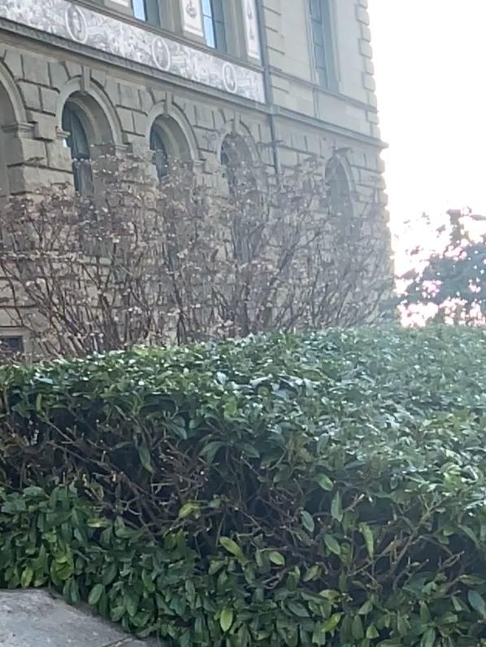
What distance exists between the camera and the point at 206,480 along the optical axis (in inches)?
148

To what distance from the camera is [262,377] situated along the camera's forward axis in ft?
13.6

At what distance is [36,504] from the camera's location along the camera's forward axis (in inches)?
158

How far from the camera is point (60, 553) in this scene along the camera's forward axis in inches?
155

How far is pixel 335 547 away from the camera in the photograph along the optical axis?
3549 mm

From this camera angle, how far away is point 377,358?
4.66 m

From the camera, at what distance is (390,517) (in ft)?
11.6

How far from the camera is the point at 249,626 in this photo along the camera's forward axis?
11.8 feet
